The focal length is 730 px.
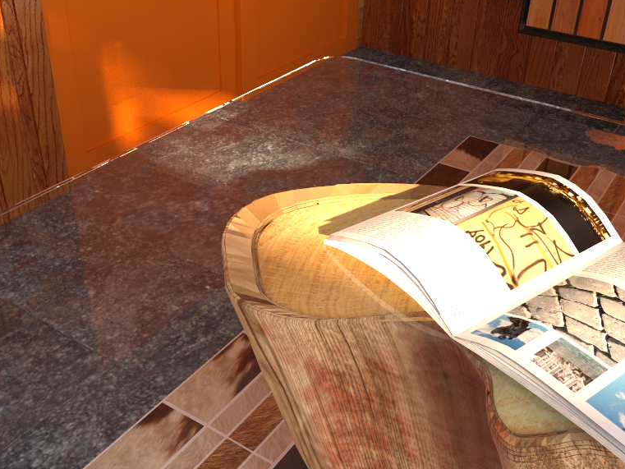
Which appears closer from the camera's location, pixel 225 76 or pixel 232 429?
pixel 232 429

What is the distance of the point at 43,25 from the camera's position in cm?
194

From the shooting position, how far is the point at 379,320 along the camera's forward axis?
29.6 inches

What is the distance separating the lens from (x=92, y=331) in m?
0.73

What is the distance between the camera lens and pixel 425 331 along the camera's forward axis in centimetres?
74

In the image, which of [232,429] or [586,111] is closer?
[232,429]

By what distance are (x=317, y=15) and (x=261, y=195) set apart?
7.62 ft

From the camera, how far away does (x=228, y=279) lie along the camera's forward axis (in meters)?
0.80

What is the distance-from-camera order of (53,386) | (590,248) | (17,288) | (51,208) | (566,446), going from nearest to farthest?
(566,446) < (53,386) < (17,288) < (590,248) < (51,208)

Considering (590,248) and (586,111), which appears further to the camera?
(586,111)

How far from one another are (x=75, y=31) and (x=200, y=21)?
551 mm

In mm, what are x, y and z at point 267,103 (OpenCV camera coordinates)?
(-77, -223, 1231)

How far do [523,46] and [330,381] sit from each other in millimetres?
2705

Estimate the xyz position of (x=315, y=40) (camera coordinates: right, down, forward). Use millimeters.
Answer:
(14, -848, 3163)

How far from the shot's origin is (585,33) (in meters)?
2.59

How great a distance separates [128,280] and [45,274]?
9 cm

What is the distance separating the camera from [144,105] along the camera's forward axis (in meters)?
2.44

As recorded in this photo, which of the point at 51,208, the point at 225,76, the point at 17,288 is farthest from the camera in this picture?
the point at 225,76

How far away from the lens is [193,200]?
948 mm

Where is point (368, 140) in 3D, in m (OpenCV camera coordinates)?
(0.09, -0.15, 1.12)

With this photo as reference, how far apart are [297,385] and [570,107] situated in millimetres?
2569

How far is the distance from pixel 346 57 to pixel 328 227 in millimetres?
636

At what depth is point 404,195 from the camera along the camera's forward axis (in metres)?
0.98
